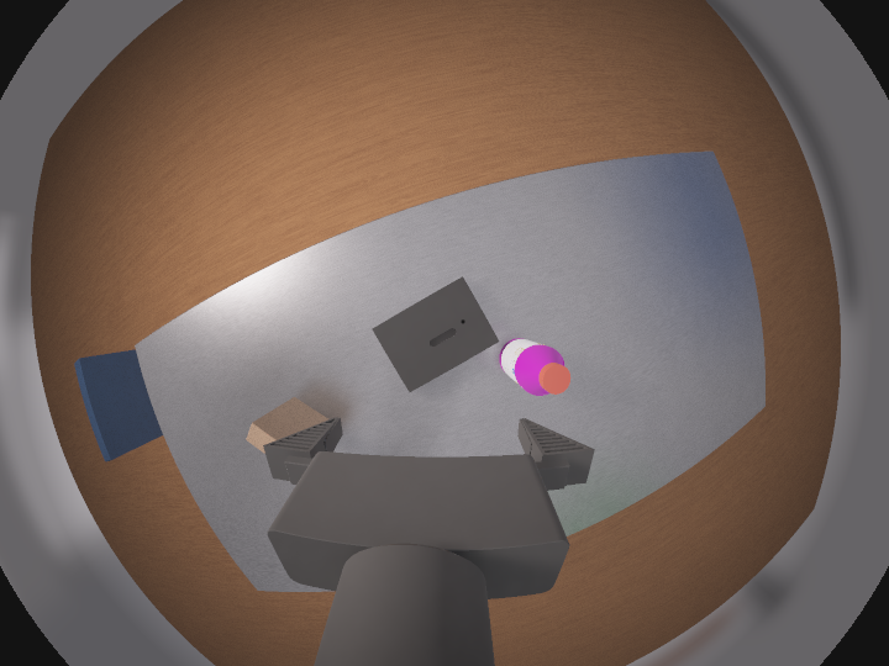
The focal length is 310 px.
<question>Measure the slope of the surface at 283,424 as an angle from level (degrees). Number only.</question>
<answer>90</answer>
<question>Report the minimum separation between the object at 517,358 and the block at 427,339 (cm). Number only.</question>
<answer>1.5</answer>
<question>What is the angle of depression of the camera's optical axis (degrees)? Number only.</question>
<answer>86</answer>
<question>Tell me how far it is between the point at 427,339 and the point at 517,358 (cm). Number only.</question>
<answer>12.3</answer>
